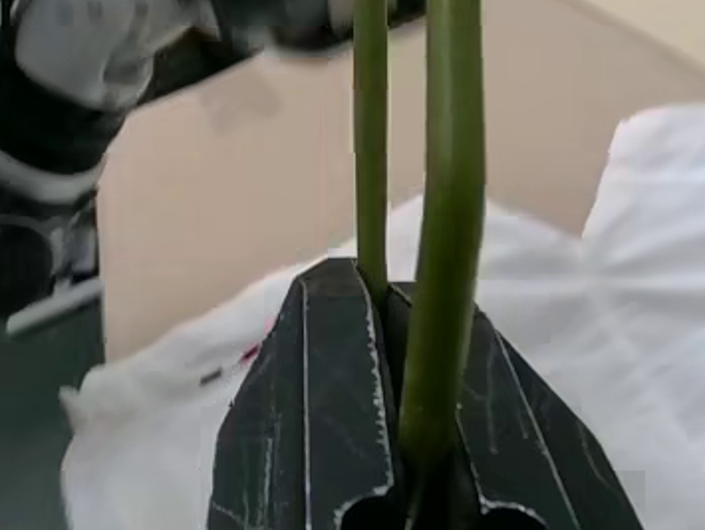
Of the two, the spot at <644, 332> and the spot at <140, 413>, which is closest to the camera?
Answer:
spot at <644, 332>
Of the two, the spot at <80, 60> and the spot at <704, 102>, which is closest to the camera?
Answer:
spot at <80, 60>
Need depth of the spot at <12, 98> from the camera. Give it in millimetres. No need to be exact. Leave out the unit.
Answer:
293
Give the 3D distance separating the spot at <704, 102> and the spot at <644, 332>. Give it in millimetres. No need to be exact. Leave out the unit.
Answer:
176
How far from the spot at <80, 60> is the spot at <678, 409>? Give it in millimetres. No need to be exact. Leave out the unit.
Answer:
252
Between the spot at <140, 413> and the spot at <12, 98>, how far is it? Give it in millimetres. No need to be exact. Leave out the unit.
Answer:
177
